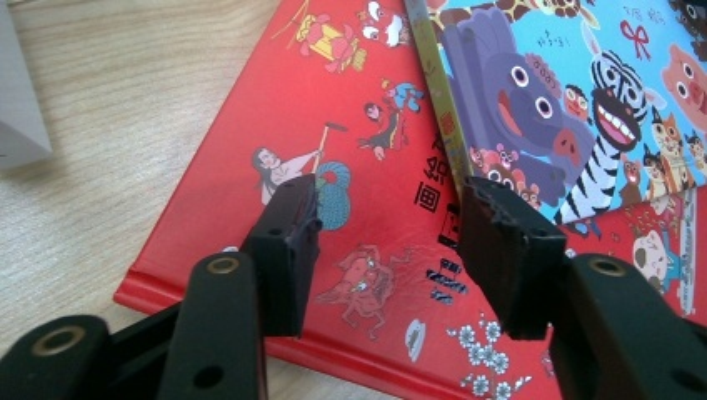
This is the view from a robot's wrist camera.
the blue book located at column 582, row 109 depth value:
15.2 cm.
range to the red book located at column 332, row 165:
11.6 cm.
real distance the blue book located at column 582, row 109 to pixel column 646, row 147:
4.3 cm.
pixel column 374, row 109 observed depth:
12.5 cm.
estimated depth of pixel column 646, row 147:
16.5 cm.
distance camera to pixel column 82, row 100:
10.2 cm.
